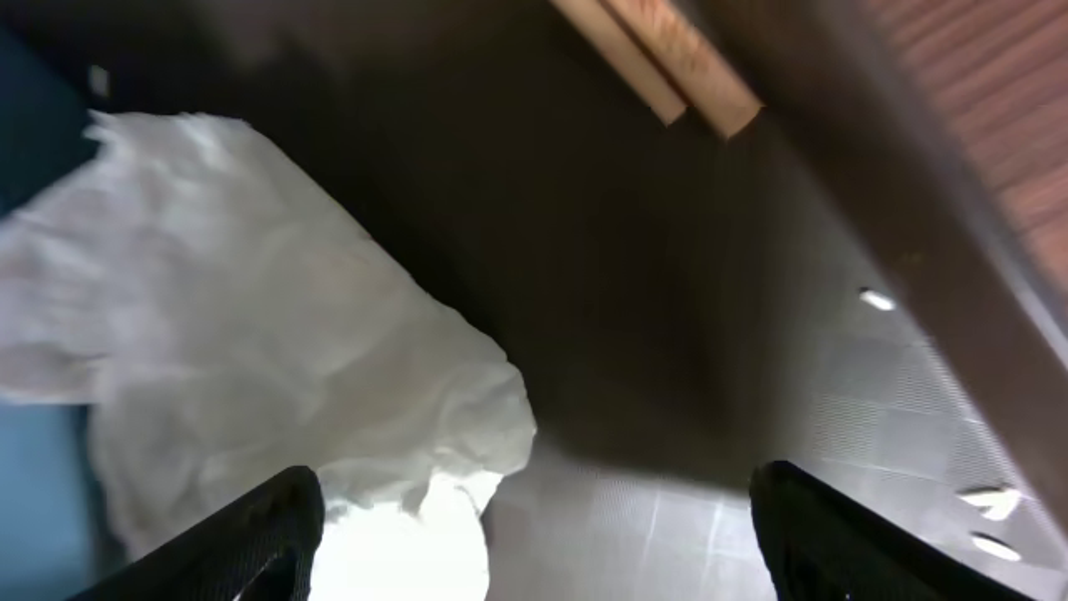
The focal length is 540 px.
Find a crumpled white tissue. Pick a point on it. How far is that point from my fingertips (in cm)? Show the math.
Where the fingertips would meet: pixel (532, 493), depth ≈ 9.5 cm
Crumpled white tissue: pixel (252, 336), depth ≈ 8.5 cm
Ahead = object depth - fingertip depth = 8.5 - 9.5 = -1.0 cm
Right of the fingertips ≈ -4.4 cm
Down from the fingertips ≈ -2.8 cm
Distance = sqrt(ahead^2 + right^2 + down^2) = sqrt((-1.0)^2 + (-4.4)^2 + (-2.8)^2) = 5.3 cm
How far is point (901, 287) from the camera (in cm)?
9.4
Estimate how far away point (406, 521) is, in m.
0.095
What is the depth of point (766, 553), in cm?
9.1
